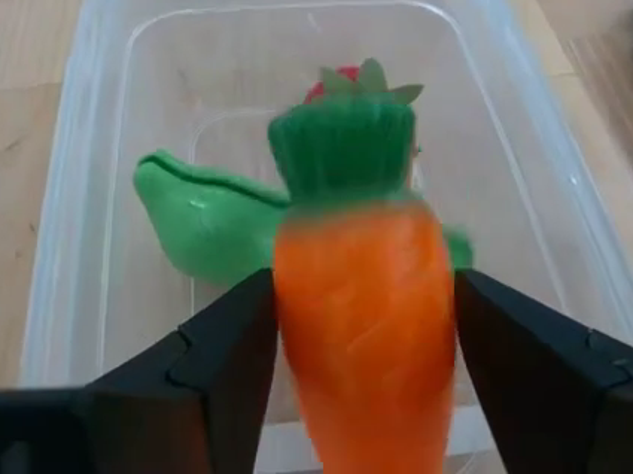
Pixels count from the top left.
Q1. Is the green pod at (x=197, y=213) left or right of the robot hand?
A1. For the green pod at (x=197, y=213), it's left.

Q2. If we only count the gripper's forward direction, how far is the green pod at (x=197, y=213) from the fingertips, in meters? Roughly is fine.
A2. 0.02 m more.

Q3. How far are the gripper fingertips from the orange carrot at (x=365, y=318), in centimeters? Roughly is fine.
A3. roughly 2 cm

